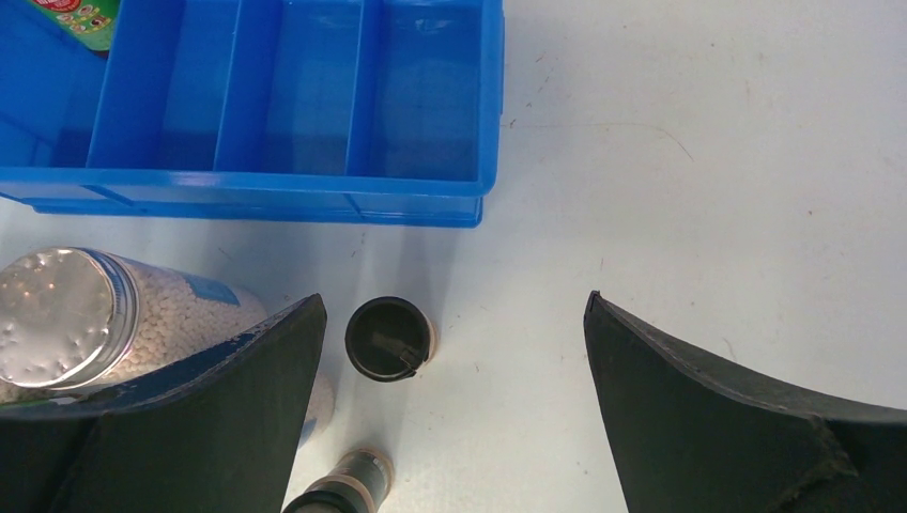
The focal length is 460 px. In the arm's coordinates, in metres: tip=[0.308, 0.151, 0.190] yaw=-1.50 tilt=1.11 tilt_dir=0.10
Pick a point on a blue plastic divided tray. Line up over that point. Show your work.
Blue plastic divided tray: at (265, 109)
Where the gripper would land: (464, 335)
Gap right in the picture ≈ -0.151 m
Gap up in the picture ≈ 0.169 m
Picture right, in the arm's axes = (cos(yaw), sin(yaw)) = (cos(-1.50), sin(-1.50)) = (0.071, -0.997)
Picture up, in the arm's axes = (-sin(yaw), cos(yaw)) = (0.997, 0.071)
Move = gap right · picture right + gap up · picture up = -0.151 · (0.071, -0.997) + 0.169 · (0.997, 0.071) = (0.158, 0.163) m
Target = tip + move = (0.308, 0.151) + (0.158, 0.163) = (0.466, 0.314) m
Distance to move = √(0.158² + 0.163²) = 0.227 m
Lined up before the move (within 0.02 m)? 0.227 ≥ 0.02, so no
